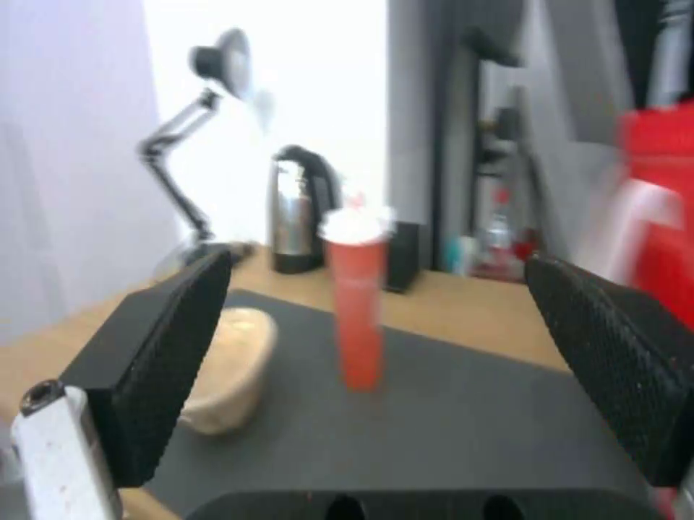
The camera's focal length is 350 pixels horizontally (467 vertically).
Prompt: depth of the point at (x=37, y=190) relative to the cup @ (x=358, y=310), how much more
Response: Around 0.540 m

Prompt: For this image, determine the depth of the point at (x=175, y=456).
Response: Around 0.427 m

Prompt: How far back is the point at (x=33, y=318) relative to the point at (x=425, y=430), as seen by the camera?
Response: Around 0.604 m

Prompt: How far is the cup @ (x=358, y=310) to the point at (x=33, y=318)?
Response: Around 1.129 m

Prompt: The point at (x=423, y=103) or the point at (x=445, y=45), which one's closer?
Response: The point at (x=445, y=45)

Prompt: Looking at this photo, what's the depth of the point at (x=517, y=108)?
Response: Around 2.266 m

